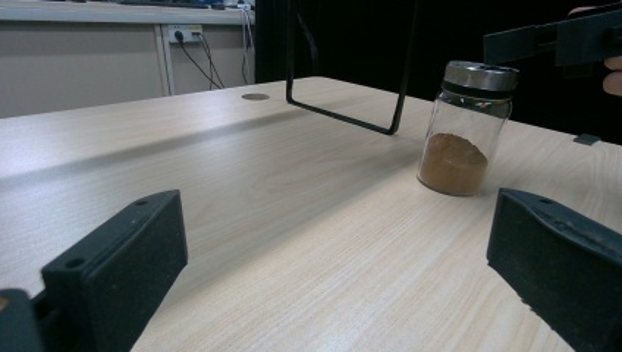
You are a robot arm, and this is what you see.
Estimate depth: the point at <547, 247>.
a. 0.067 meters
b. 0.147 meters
a. 0.067 meters
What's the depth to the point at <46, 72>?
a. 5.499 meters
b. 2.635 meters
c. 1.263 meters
c. 1.263 meters
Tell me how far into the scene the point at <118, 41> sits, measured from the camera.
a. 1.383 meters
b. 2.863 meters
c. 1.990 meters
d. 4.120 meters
a. 1.383 meters
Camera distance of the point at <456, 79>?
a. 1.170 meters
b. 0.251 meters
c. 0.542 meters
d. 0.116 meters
b. 0.251 meters
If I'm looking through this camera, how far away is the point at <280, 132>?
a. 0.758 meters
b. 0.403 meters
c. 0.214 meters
b. 0.403 meters
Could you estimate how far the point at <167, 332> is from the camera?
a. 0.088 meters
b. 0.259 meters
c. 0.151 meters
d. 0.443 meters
c. 0.151 meters
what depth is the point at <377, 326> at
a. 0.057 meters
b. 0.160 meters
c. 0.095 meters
b. 0.160 meters
